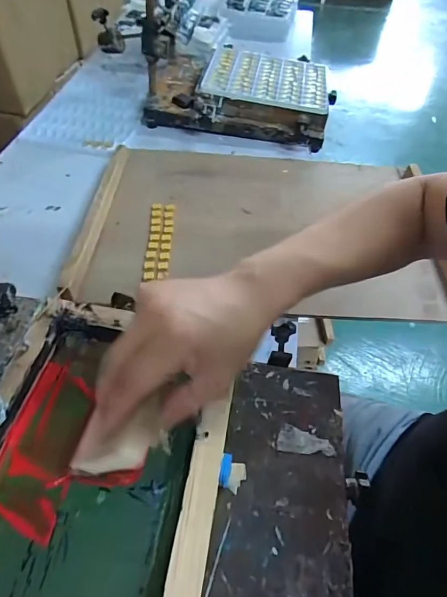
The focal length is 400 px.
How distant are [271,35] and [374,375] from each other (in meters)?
1.08

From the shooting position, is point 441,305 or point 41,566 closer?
point 41,566

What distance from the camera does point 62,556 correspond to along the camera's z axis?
1.042 ft

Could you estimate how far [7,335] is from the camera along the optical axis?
35.6cm

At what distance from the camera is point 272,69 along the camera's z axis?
890mm

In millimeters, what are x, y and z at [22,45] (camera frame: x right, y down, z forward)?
(-646, -817, 1296)

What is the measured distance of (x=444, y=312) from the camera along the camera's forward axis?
22.80 inches

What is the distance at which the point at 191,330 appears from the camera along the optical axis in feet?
0.88

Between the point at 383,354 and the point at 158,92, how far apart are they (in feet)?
3.25

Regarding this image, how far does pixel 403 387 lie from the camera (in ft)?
4.01

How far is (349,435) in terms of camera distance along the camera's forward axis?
1.849ft

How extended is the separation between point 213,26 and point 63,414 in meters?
1.08

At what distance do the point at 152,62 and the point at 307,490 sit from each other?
31.66 inches

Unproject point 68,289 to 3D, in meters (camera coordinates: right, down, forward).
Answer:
(-0.210, -0.015, 0.565)

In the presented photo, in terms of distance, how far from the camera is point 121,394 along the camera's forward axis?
11.05 inches

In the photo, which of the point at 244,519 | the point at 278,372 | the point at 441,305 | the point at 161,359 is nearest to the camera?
the point at 161,359

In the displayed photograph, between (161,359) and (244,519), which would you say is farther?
(244,519)

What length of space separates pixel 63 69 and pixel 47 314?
4.610 feet

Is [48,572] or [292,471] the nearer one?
[48,572]

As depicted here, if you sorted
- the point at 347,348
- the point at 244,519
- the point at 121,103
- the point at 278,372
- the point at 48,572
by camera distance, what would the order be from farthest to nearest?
the point at 347,348 → the point at 121,103 → the point at 278,372 → the point at 244,519 → the point at 48,572

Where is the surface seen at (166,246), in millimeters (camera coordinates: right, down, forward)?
(-89, -84, 643)

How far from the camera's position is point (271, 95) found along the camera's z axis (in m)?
0.82

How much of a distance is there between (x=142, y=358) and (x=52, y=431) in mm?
161
